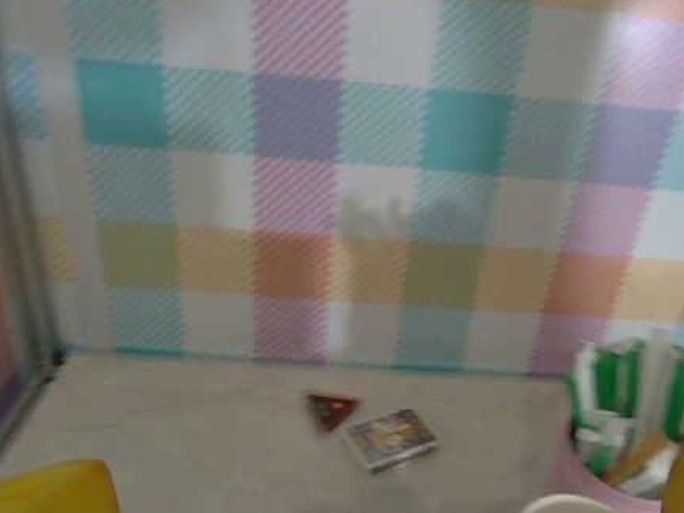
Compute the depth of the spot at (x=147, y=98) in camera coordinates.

0.632m.

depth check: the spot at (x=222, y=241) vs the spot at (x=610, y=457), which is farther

The spot at (x=222, y=241).

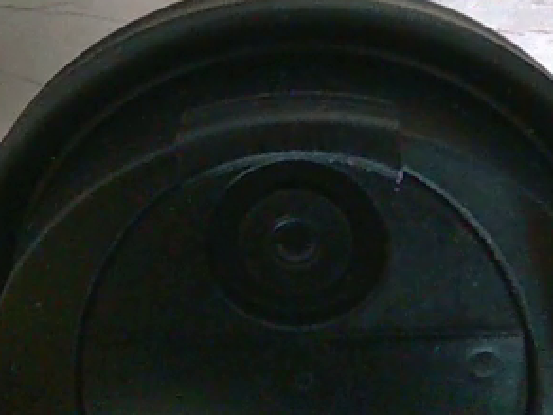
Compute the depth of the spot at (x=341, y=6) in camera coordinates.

0.079m.

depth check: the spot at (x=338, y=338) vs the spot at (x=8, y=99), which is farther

The spot at (x=8, y=99).

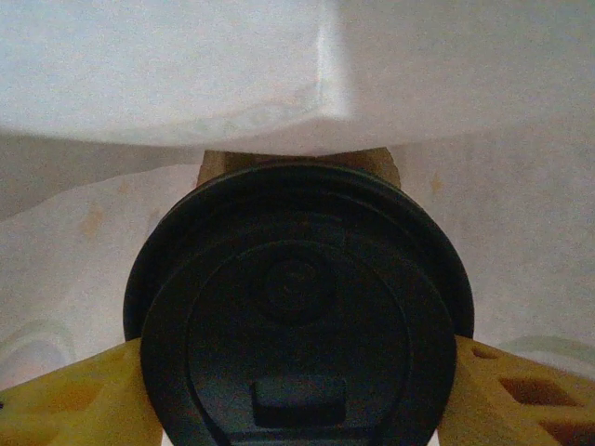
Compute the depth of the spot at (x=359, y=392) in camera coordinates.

0.078m.

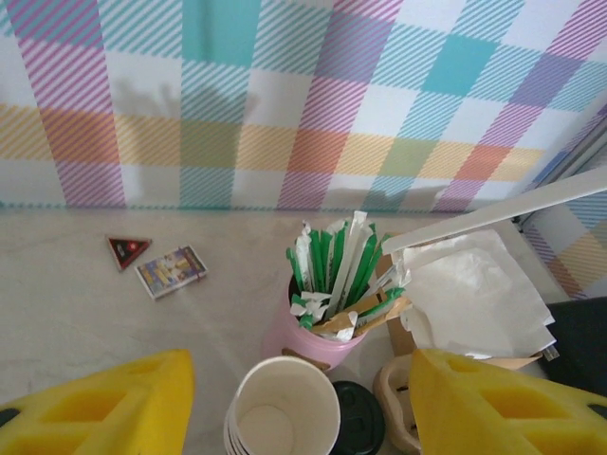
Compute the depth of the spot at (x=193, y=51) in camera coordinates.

0.457m.

